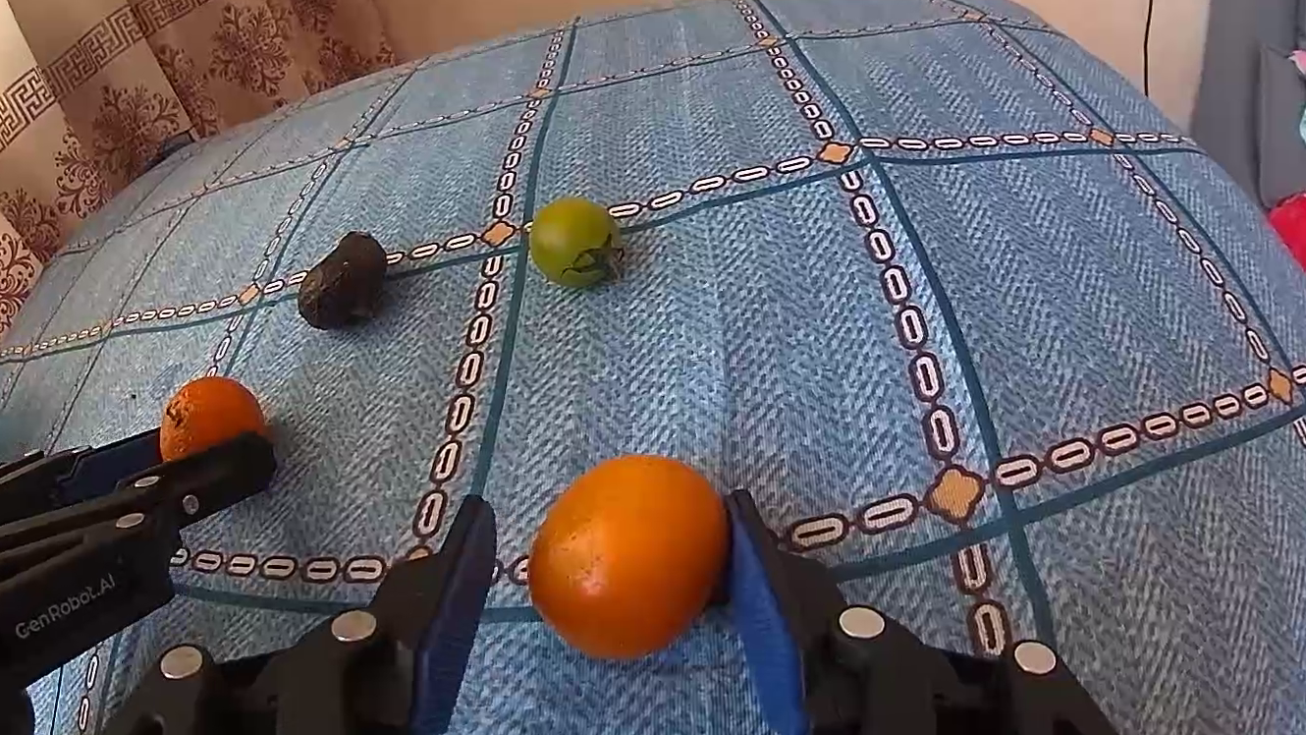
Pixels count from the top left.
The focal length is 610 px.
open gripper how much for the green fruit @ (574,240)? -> 2.8 centimeters.
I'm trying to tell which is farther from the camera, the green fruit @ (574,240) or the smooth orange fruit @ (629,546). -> The green fruit.
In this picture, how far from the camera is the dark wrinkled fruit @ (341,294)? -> 19.1 centimeters.
